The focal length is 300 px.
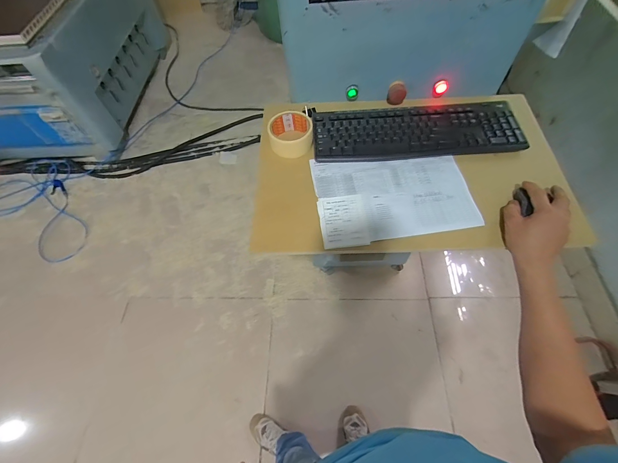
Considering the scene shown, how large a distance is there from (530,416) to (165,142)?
99.31 inches

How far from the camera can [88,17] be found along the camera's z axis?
181.2 cm

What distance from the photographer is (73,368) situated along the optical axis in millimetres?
1452

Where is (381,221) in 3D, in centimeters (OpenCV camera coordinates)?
(13.5, -1.9, 55.4)

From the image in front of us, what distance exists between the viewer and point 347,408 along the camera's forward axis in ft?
4.200

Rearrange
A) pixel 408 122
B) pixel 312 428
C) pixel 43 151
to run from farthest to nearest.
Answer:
pixel 43 151 > pixel 312 428 > pixel 408 122

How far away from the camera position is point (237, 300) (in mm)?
1597

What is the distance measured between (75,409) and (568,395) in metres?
1.822

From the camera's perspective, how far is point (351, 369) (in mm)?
1344

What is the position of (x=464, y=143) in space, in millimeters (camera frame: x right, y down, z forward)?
(312, -176, 598)

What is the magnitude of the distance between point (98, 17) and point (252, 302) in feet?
6.671

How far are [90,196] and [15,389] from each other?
1.147m

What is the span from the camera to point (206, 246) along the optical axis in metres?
1.748

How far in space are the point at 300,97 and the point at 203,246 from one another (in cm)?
128.4

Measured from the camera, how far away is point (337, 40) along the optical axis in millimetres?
592

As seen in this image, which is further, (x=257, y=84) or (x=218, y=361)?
(x=257, y=84)

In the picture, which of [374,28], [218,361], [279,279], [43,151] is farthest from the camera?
[43,151]

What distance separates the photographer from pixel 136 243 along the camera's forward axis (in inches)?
69.98

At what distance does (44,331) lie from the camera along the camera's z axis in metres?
1.548

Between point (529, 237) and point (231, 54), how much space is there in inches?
107.01

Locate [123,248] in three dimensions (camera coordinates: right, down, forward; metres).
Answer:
(-1.095, 0.102, 1.759)

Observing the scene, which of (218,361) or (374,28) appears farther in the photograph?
(218,361)

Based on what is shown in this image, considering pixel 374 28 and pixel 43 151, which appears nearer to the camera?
pixel 374 28
